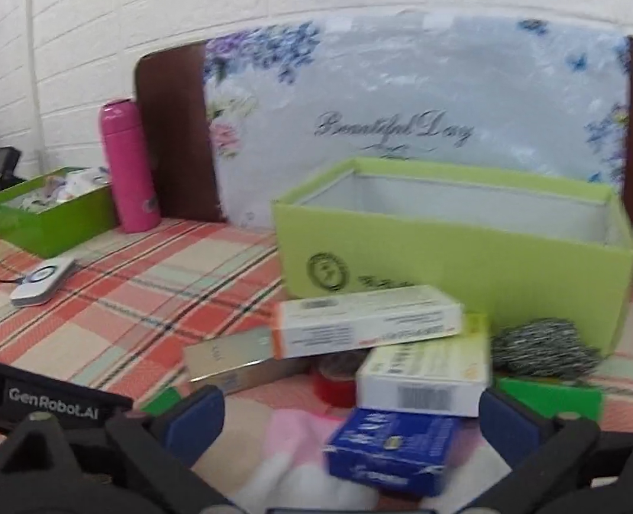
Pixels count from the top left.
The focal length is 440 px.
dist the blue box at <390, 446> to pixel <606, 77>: 15 in
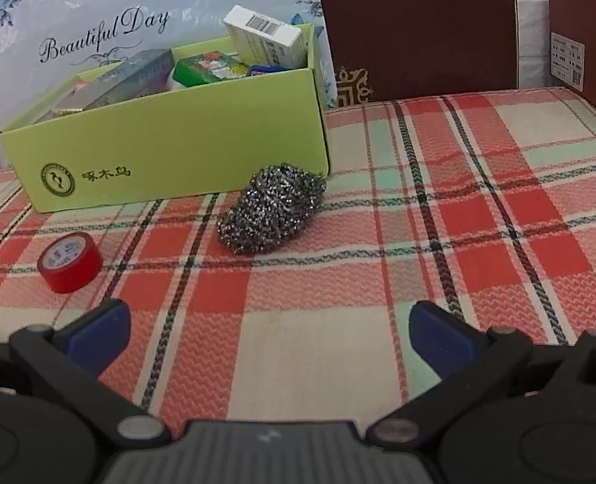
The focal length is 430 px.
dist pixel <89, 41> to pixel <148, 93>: 5 in
